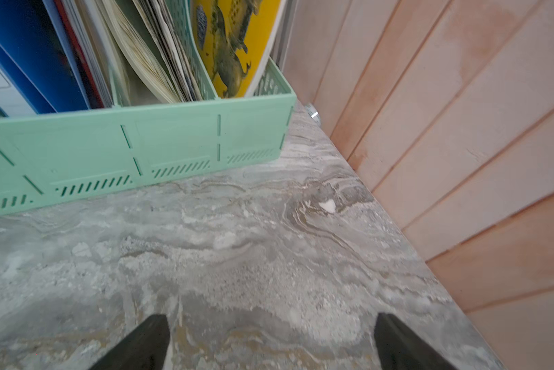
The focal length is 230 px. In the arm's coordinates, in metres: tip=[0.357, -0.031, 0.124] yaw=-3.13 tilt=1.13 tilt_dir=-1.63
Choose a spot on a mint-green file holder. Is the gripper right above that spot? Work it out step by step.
Mint-green file holder: at (119, 149)
Spot straight below the gripper: (251, 355)
Offset right in the image ~ -0.130 m
Offset up in the image ~ 0.133 m
Image right, in the arm's axes = (cos(yaw), sin(yaw)) = (cos(-3.13), sin(-3.13)) = (-1.000, -0.012)
Image up, in the arm's axes = (-sin(yaw), cos(yaw)) = (0.012, -1.000)
Move = offset right * image right + offset up * image up = -0.130 * (-1.000, -0.012) + 0.133 * (0.012, -1.000) = (0.132, -0.131) m
New position = tip + move = (0.357, -0.031) + (0.132, -0.131) = (0.489, -0.162) m
Length of the move = sqrt(0.132**2 + (-0.131)**2) = 0.186 m
Lined up (within 0.02 m)? 0.186 >= 0.02, so no
